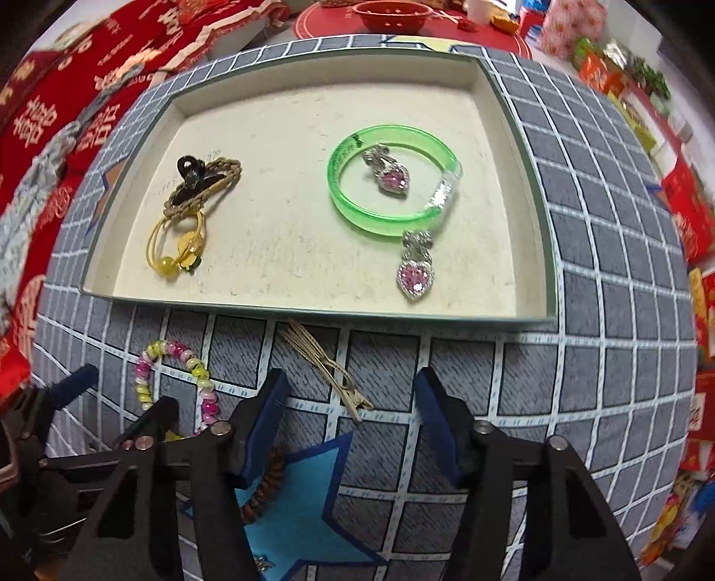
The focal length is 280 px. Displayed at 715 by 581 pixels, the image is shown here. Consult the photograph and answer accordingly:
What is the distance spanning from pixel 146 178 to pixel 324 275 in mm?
202

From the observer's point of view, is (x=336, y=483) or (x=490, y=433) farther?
(x=336, y=483)

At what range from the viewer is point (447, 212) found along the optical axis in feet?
0.457

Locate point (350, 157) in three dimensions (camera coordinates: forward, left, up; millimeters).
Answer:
(152, 0, 91)

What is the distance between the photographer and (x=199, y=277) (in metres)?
0.148

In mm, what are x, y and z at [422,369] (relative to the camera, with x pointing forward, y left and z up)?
(115, -32, -28)

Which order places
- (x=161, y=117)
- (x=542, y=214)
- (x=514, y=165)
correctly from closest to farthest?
(x=542, y=214) < (x=514, y=165) < (x=161, y=117)

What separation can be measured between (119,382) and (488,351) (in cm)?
24.3

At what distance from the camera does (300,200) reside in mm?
150

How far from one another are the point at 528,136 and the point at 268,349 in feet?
0.775

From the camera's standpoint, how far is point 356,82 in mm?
174

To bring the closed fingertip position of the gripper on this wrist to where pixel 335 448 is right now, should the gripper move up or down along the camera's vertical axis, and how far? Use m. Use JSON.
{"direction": "down", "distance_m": 0.033}

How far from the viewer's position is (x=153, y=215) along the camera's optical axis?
17.0 centimetres

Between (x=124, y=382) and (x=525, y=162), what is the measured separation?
29.1 centimetres

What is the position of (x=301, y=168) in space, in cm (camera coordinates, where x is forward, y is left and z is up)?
(15.6, 3.1, 8.6)

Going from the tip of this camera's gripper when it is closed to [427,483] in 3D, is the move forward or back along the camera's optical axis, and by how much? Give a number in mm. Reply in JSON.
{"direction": "back", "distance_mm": 18}

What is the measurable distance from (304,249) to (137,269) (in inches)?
5.42

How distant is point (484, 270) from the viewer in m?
0.130

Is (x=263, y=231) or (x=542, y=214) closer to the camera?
(x=542, y=214)

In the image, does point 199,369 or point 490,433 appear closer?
point 490,433

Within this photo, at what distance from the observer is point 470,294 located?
12.9 centimetres

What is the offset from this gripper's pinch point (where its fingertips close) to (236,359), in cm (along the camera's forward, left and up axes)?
(0.7, 6.2, 0.7)

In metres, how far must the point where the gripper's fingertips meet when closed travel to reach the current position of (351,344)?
0.018

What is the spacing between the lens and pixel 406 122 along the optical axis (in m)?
0.158

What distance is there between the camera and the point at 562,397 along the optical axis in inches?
4.33

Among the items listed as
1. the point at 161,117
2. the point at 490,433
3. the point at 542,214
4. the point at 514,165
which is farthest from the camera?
the point at 161,117

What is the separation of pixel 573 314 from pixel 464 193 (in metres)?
0.096
